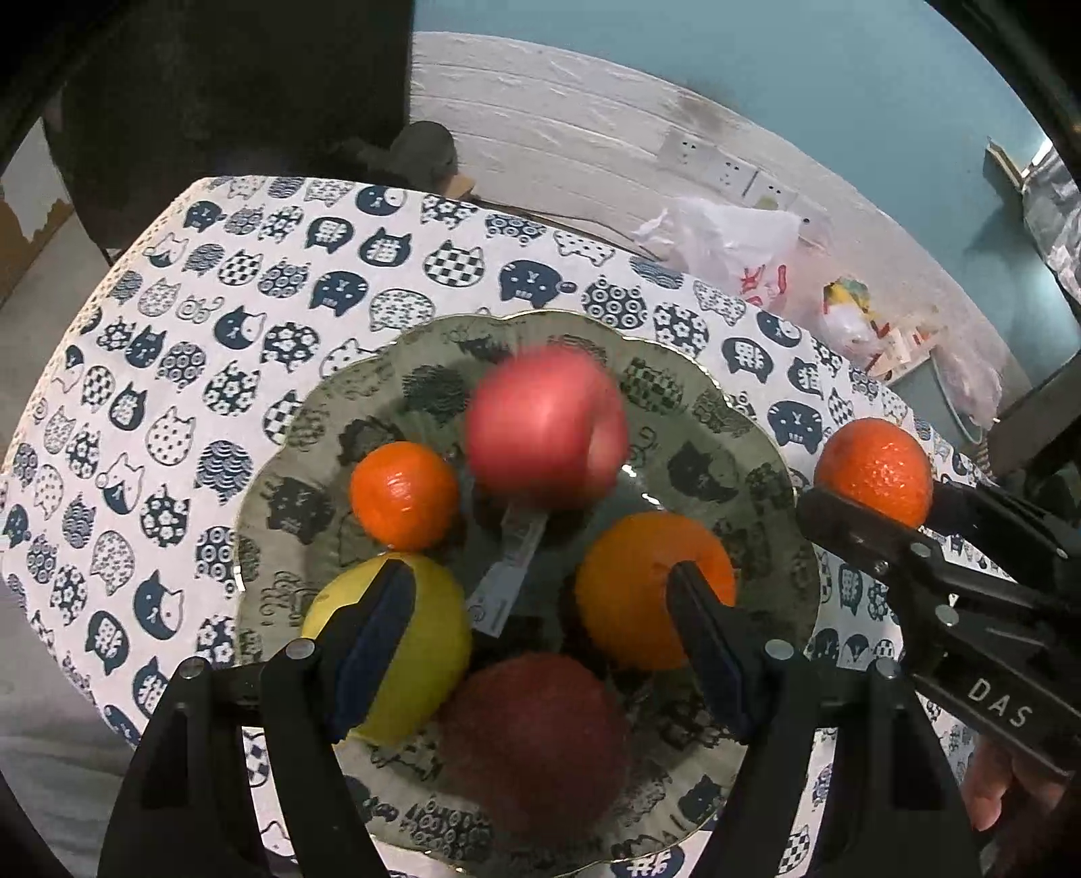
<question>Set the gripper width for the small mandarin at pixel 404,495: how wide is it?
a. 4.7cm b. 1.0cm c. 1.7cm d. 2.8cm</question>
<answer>a</answer>
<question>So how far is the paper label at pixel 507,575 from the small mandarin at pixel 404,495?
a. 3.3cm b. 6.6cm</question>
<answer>b</answer>
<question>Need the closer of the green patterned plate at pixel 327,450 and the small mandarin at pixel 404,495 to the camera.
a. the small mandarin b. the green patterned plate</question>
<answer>a</answer>
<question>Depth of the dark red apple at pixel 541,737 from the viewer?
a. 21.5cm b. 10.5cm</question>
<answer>b</answer>
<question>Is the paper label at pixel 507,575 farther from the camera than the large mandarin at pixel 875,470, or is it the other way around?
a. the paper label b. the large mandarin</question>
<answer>a</answer>
